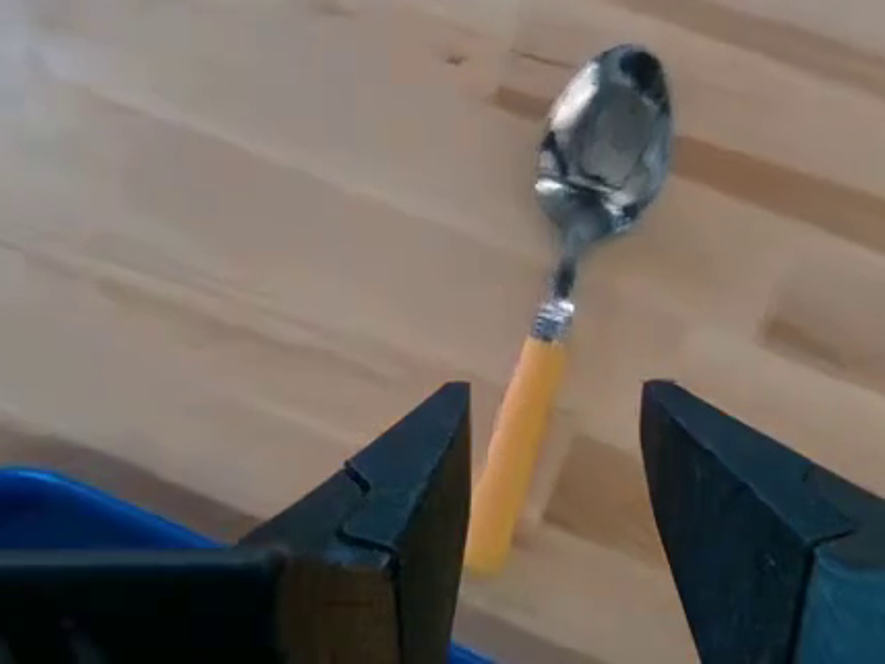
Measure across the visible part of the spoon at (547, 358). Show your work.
Physical span ≈ 19.0 cm
Endpoints: (488, 573), (635, 45)
Span in the image = √((635 − 488)² + (573 − 45)²) = 548 px
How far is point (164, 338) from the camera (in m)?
0.256
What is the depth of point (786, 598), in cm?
6.4
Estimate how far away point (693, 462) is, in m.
0.083
